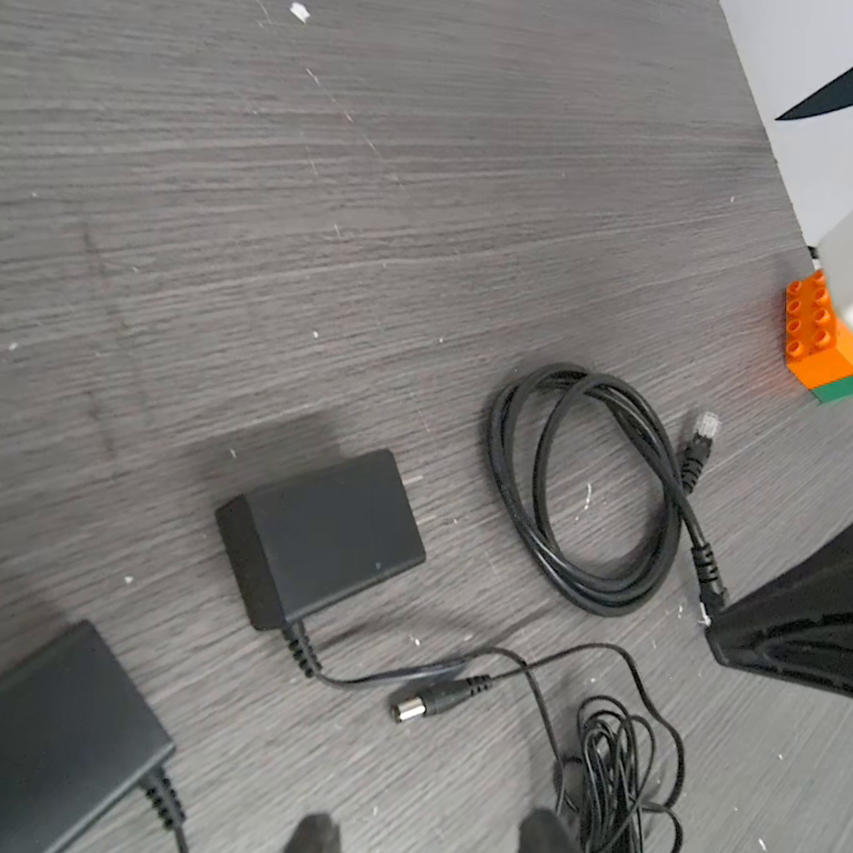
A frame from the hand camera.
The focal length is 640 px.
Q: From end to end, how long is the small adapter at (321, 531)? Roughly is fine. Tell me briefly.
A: The actual length of the small adapter at (321, 531) is close to 53 mm.
